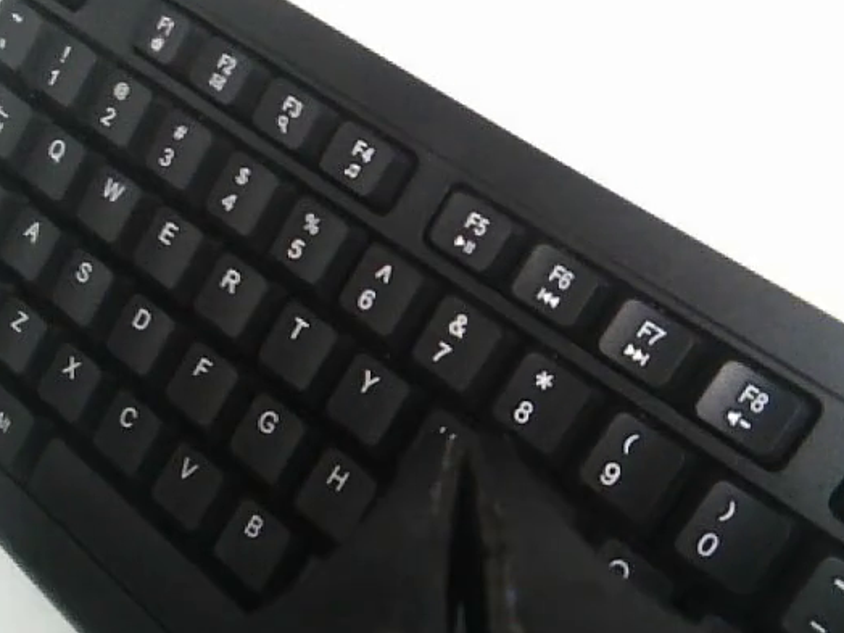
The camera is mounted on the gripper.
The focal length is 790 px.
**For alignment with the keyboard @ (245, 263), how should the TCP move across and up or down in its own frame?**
Left: 4.5cm; up: 2.4cm

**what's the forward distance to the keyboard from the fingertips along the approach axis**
6.1cm

